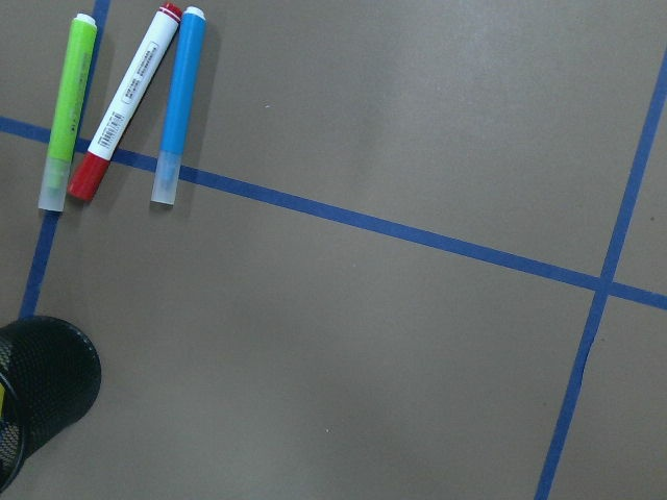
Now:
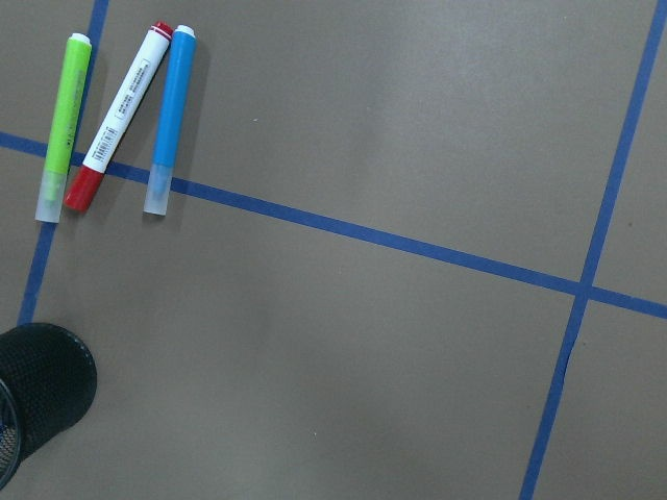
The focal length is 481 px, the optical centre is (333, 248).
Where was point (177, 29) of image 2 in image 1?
[187, 11]
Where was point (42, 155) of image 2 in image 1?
[45, 141]
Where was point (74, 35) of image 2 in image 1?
[79, 16]
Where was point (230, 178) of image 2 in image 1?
[241, 167]
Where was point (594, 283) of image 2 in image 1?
[615, 279]
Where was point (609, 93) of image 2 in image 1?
[632, 82]
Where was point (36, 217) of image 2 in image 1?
[40, 205]
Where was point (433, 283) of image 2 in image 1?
[449, 278]
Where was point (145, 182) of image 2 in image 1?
[153, 170]
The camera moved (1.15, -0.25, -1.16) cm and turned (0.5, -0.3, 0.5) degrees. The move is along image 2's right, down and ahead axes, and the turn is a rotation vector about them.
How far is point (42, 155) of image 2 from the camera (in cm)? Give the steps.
Same point in image 1: (45, 141)
Lens distortion: small
Without the rotation = (45, 141) rotated by (-0.5, 0.3, -0.5) degrees = (48, 148)
Parallax in y = 148 - 155 = -7 px, too small to triangulate
Depth ≈ 34.6 cm
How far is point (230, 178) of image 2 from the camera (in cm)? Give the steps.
Same point in image 1: (241, 167)
Lens distortion: small
Without the rotation = (241, 167) rotated by (-0.5, 0.3, -0.5) degrees = (243, 172)
Parallax in x = 243 - 230 = 13 px
Pixels from centre = 243 - 333 = -90 px
Depth = (focal length × move right - pixels from centre × move ahead) / parallax = (481 × 1.15 - (-90) × (-1.16)) / 13 = (553.15 - 104.4) / 13 = 448.75 / 13 = 34.5 cm
